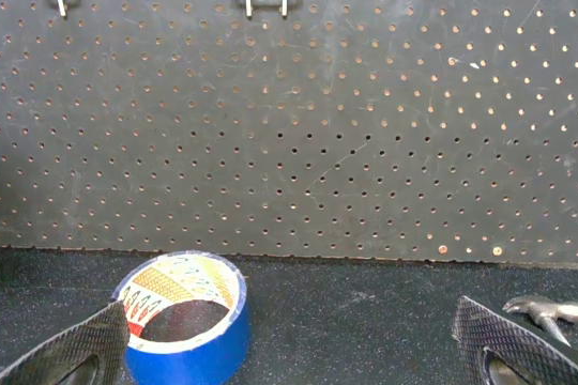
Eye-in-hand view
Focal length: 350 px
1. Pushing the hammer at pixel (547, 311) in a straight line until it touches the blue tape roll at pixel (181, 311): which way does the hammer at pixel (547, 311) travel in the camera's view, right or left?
left
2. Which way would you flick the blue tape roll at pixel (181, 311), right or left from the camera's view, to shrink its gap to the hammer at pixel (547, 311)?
right
